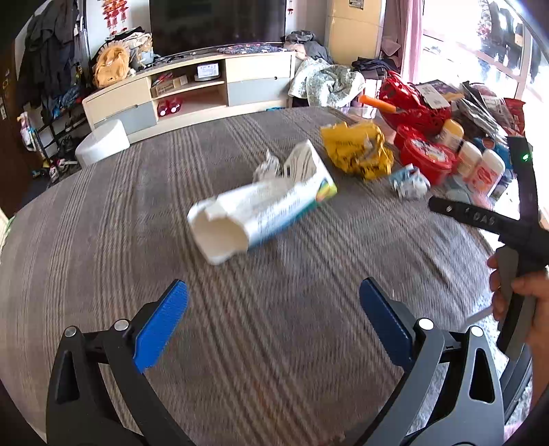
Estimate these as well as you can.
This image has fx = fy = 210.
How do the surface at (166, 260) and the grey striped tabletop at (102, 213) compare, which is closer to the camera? The surface at (166, 260)
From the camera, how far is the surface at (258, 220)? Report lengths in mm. 176mm
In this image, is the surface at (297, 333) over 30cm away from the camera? Nope
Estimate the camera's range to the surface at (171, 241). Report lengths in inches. 8.4in
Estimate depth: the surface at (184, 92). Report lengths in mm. 1276mm
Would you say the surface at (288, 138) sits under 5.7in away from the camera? Nope
